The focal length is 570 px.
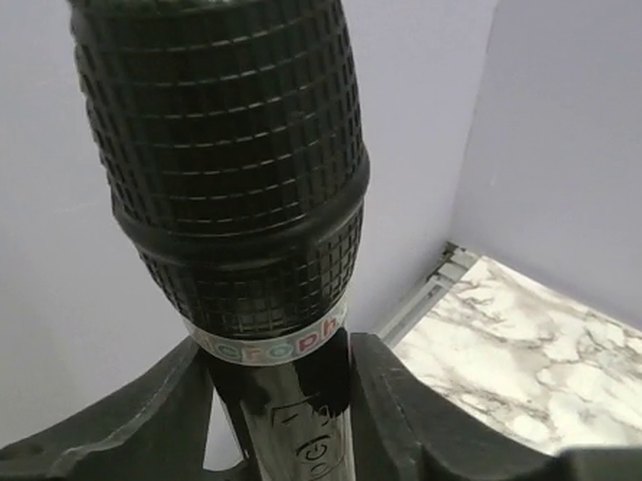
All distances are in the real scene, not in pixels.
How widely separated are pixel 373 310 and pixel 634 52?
1.151ft

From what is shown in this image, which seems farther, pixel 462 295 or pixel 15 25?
pixel 462 295

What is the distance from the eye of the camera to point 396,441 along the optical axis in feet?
0.25

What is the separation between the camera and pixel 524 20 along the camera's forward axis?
0.55m

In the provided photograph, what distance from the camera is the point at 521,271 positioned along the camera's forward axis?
697mm

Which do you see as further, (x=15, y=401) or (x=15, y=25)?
(x=15, y=401)

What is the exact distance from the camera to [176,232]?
0.09 m

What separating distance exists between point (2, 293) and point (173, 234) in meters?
0.22

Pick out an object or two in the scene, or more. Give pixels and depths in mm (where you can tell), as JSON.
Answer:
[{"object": "white-and-grey marble table", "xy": [566, 357], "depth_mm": 596}, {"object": "white lettered band", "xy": [275, 346]}]

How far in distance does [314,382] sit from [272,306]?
1.04 inches

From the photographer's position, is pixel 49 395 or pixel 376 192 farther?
pixel 376 192

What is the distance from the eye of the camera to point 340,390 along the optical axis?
3.93 inches

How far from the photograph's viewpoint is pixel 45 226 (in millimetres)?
269

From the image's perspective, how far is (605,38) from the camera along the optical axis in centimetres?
51.3

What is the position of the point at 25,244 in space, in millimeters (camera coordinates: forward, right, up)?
(264, -141, -2)

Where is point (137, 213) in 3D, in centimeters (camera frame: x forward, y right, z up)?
(8.8, -2.9, 0.4)

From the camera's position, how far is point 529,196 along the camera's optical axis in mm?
645
